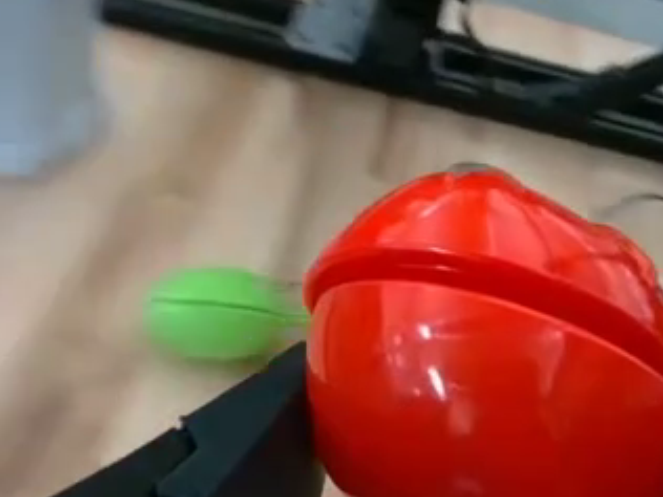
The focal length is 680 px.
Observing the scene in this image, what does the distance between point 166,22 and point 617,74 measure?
0.343 meters

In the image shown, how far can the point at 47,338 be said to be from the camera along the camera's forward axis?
368 mm

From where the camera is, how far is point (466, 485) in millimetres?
74

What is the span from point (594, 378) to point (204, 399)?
30.4cm

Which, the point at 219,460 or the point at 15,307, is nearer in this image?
the point at 219,460

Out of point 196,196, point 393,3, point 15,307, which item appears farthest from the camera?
point 393,3

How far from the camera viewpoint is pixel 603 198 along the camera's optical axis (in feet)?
1.614

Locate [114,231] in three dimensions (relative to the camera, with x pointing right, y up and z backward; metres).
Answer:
(-0.125, 0.010, -0.417)

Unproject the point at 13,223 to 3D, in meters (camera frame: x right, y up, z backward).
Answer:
(-0.178, 0.014, -0.413)

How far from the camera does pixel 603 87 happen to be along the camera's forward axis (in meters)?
0.496

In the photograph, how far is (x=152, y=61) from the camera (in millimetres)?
521

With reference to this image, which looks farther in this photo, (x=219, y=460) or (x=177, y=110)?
(x=177, y=110)

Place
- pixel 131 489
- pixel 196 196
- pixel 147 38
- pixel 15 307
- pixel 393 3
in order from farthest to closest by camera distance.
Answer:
pixel 147 38 > pixel 393 3 > pixel 196 196 > pixel 15 307 > pixel 131 489

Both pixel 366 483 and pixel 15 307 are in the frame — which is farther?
pixel 15 307

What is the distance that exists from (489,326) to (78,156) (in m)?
0.422

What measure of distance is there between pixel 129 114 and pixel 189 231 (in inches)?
4.41

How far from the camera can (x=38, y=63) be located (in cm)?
39.0

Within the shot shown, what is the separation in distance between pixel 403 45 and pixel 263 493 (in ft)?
1.535

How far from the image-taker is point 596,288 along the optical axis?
0.076m

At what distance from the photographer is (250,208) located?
441mm

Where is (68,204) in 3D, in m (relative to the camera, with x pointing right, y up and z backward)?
(-0.153, 0.026, -0.426)

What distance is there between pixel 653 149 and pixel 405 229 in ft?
1.679

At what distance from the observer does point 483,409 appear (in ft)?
0.237
